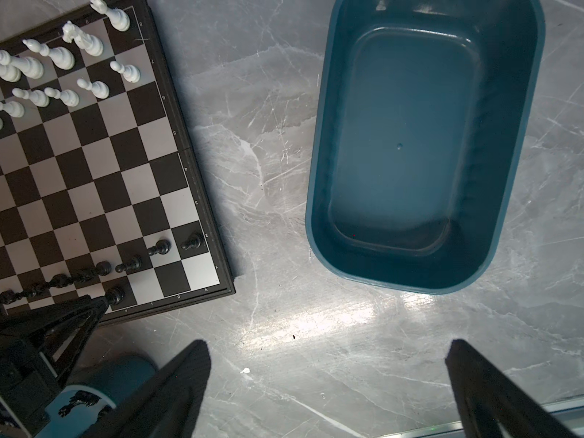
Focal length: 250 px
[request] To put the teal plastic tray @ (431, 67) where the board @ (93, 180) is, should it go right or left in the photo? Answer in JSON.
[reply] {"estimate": "left"}
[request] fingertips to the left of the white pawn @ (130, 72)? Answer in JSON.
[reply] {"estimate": false}
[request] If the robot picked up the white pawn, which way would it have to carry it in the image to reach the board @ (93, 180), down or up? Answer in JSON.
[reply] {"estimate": "down"}
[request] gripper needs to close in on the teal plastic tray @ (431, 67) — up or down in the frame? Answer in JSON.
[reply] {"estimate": "up"}
